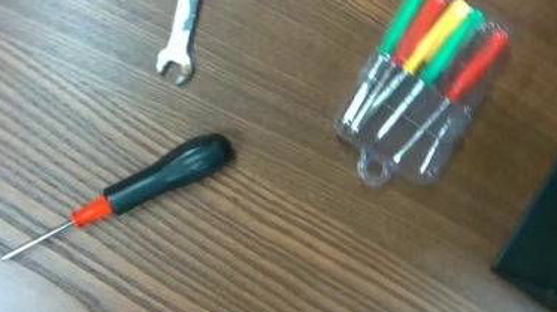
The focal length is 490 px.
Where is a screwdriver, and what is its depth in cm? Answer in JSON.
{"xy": [197, 158], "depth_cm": 27.2}
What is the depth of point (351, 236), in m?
0.304
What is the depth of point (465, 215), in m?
0.311
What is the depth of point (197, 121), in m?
0.290
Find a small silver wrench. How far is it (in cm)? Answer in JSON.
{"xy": [176, 52], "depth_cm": 28.2}
